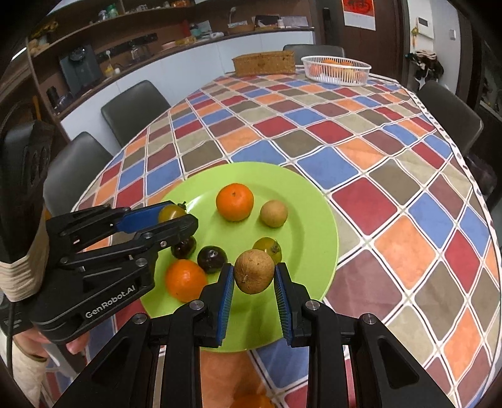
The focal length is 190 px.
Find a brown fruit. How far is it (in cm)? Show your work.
Location: (253, 269)
Endpoints: (233, 271), (274, 271)
Size in the image = 274 − 233 = 41 px
True size ≈ 2.4 cm
Distance from the camera = focal length × true size ÷ size in the image = 190 × 2.4 ÷ 41 = 11.1 cm
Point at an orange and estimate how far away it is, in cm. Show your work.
Location: (234, 199)
Endpoints: (234, 183), (234, 221)
Size in the image = 221 − 183 = 38 px
True size ≈ 4.0 cm
Distance from the camera = focal length × true size ÷ size in the image = 190 × 4.0 ÷ 38 = 20.0 cm
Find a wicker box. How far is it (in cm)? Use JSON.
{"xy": [274, 61], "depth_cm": 58.5}
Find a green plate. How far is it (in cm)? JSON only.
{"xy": [307, 238], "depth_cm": 17.7}
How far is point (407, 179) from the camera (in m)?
0.214
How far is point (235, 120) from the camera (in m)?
0.385
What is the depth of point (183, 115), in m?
0.484
